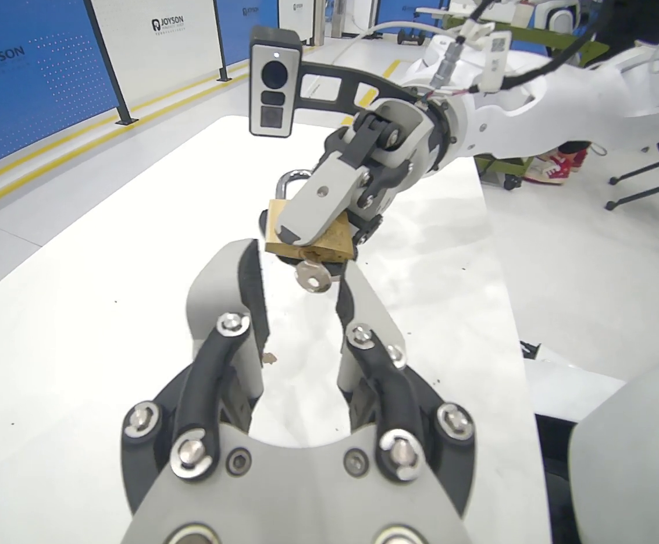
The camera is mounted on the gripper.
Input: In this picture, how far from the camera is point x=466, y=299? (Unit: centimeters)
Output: 33.5
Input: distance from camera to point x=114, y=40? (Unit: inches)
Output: 68.3
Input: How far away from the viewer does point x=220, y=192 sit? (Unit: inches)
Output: 17.3
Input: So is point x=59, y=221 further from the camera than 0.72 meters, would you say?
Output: yes
